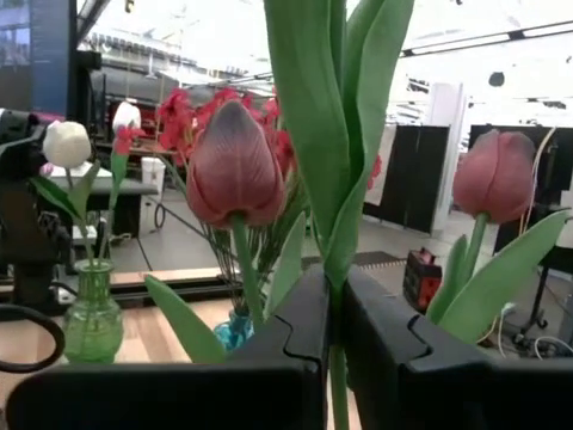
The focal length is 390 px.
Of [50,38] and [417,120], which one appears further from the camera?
[417,120]

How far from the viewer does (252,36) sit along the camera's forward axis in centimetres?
494.1

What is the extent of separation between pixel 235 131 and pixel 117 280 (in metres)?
0.723

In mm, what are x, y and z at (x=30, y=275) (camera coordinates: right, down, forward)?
(-390, 92, 593)

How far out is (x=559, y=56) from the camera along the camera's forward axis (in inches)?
169.12

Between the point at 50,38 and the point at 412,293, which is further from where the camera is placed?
the point at 412,293

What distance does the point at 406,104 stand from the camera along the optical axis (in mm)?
5618

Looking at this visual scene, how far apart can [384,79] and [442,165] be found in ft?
19.244

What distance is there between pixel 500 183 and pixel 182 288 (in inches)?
26.90

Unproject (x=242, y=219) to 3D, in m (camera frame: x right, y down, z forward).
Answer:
(-0.015, 0.001, 0.132)

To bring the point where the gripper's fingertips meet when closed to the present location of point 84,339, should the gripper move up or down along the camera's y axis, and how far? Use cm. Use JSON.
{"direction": "down", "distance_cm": 13.5}

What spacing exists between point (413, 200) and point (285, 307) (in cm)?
600.4

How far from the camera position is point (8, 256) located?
22.02 inches

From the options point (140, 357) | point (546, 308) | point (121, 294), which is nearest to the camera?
point (140, 357)

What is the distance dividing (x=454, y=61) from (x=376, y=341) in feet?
18.978

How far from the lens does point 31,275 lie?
0.593m

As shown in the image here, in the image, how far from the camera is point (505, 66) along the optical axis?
4623 mm

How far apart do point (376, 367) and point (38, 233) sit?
0.577 meters

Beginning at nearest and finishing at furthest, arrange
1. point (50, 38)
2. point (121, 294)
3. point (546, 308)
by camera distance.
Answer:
1. point (121, 294)
2. point (50, 38)
3. point (546, 308)

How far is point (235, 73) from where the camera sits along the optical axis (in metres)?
5.064

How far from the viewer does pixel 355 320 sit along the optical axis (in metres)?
0.086

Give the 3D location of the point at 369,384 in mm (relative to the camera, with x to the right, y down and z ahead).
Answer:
(17, 35, 79)

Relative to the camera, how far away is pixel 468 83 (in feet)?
16.169

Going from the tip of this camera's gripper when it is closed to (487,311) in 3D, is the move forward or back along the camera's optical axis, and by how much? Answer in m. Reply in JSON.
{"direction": "forward", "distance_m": 0.042}

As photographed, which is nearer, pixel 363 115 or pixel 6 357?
pixel 363 115

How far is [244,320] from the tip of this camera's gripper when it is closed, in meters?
0.370

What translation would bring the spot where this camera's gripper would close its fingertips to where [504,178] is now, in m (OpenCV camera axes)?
(0.084, -0.035, 0.061)
